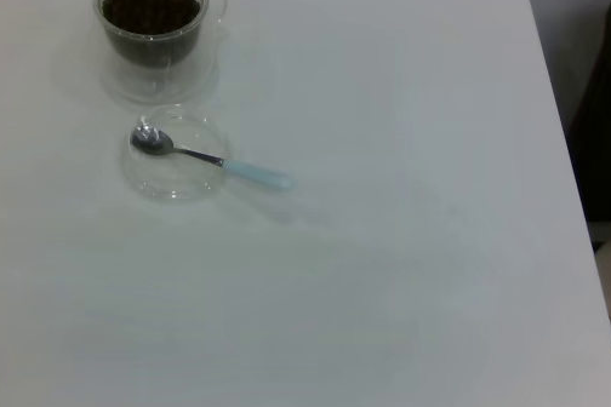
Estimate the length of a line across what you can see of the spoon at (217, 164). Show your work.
True size ≈ 12.9 cm
Endpoints: (133, 134), (286, 189)
Size in pixels = √((286 - 133)² + (189 - 134)²) = 163 px
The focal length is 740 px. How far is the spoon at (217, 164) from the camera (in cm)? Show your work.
Distance = focal length × true size / size in pixels = 740 × 12.9 / 163 = 58.6 cm
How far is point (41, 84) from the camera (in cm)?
61.1
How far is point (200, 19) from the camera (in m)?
0.564
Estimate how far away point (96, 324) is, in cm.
50.3
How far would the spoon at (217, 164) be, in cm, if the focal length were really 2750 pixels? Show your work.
Distance = focal length × true size / size in pixels = 2750 × 12.9 / 163 = 217.6 cm
